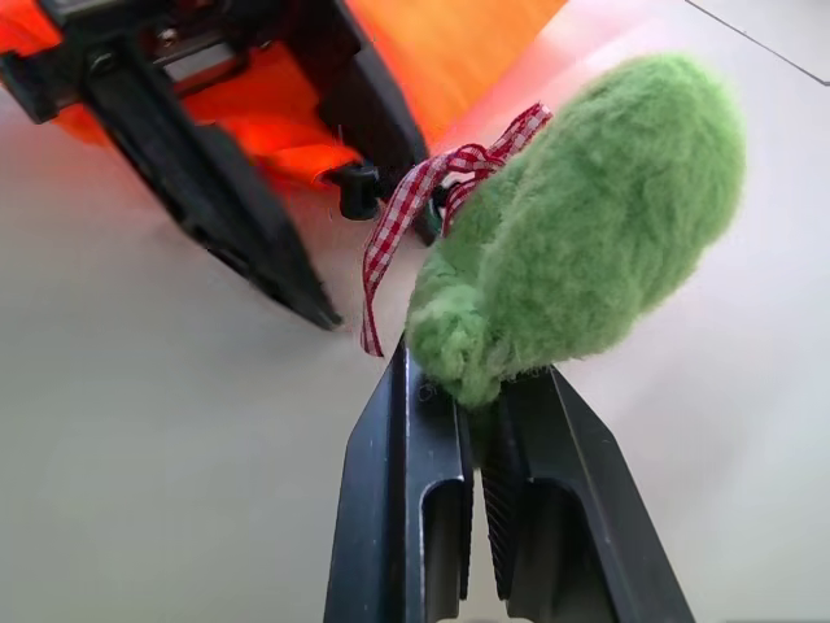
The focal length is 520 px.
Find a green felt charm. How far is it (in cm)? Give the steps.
Location: (598, 234)
Endpoints: (430, 375), (729, 95)
Size in pixels = sqrt((729 - 430)**2 + (375 - 95)**2) = 410 px
True size ~ 4.7 cm
Distance from the camera = focal length * true size / size in pixels = 520 * 4.7 / 410 = 6.0 cm
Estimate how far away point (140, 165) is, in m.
0.113
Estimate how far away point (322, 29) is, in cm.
13.9
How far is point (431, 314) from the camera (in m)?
0.069
